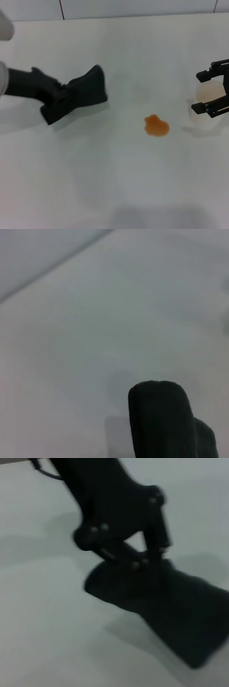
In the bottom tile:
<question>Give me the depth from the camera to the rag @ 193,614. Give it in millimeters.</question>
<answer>360</answer>
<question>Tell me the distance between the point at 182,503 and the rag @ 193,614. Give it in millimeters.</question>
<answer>296</answer>
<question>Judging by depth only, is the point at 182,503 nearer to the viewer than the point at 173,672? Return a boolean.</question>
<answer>False</answer>
